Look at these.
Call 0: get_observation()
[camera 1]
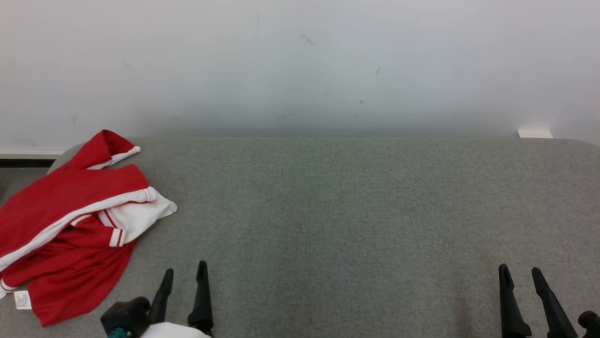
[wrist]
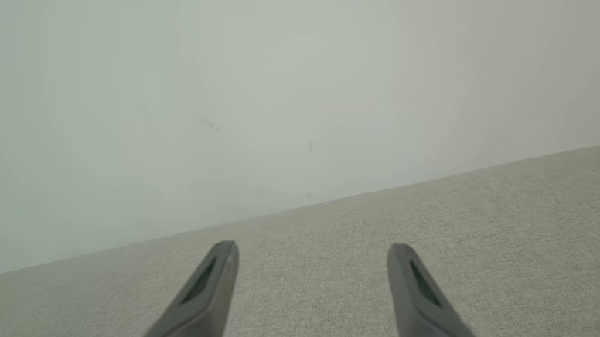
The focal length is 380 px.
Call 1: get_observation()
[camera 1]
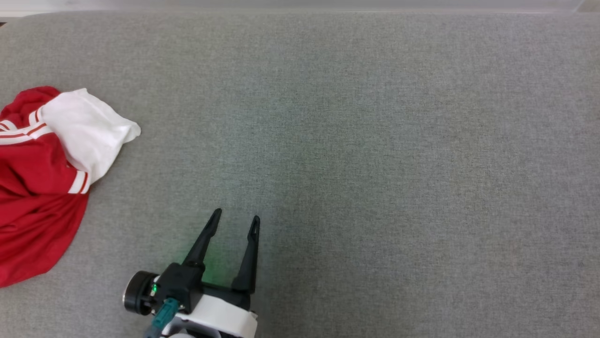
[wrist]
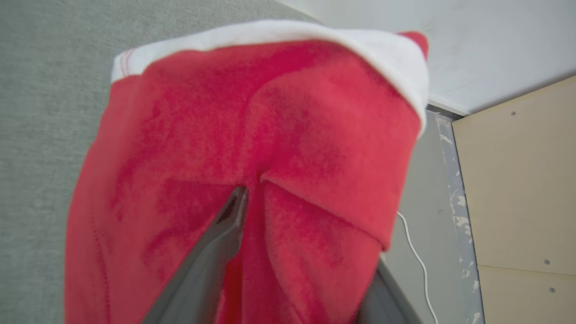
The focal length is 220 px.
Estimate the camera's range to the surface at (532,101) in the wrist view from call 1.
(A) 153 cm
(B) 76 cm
(B)
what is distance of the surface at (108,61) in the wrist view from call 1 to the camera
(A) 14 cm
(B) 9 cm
(A)
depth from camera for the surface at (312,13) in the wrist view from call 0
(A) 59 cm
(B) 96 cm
(A)
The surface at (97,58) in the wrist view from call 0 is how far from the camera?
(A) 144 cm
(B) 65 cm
(B)
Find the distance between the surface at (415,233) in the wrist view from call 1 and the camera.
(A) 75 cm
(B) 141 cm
(A)
